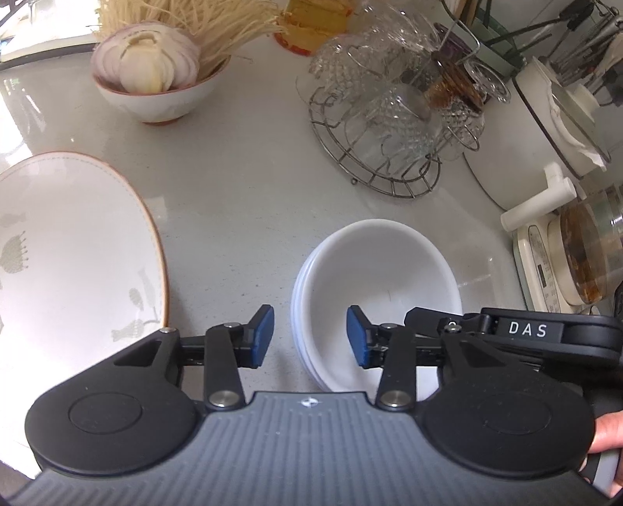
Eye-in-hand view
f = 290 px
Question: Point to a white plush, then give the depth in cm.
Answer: I don't see the white plush anywhere in the frame.

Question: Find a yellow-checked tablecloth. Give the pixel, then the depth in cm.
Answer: This image doesn't seem to have a yellow-checked tablecloth in it.

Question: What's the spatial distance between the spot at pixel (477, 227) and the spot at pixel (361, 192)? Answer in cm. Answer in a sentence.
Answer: The segment joining the spot at pixel (477, 227) and the spot at pixel (361, 192) has a length of 17.1 cm.

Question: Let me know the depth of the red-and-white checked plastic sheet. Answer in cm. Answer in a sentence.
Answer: I don't see the red-and-white checked plastic sheet anywhere in the frame.

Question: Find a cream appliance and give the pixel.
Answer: (545, 252)

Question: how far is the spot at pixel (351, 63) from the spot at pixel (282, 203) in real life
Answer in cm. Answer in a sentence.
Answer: From the spot at pixel (282, 203) to the spot at pixel (351, 63) it is 13.1 cm.

